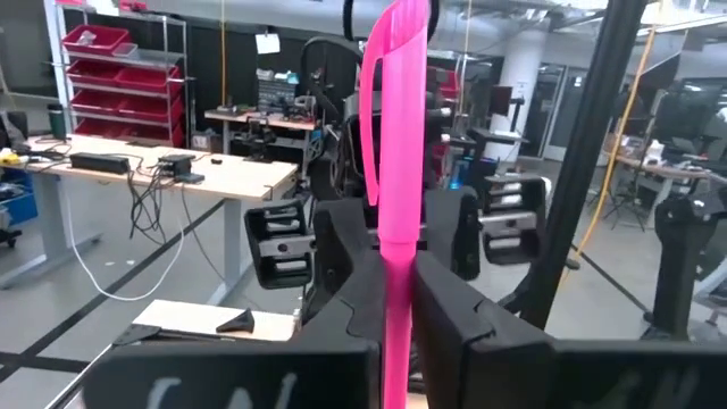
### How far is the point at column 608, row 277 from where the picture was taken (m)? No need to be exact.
The depth is 3.24 meters.

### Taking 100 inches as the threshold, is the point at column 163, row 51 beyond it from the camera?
yes

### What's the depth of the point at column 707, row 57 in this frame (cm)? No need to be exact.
The point at column 707, row 57 sits about 420 centimeters away.

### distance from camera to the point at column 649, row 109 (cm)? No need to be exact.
Roughly 454 centimeters from the viewpoint.

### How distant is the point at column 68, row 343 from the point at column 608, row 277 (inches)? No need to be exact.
Best guess: 154 inches.

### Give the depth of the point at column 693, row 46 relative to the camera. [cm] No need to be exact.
Approximately 423 centimeters.

